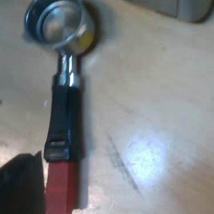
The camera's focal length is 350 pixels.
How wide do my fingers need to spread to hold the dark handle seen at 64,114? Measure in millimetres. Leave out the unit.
30
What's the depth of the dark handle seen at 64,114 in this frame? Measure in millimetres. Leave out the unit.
320
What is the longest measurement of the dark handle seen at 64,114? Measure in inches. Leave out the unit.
2.7
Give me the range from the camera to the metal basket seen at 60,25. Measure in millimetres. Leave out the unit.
343
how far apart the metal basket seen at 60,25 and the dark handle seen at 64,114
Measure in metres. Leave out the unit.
0.089
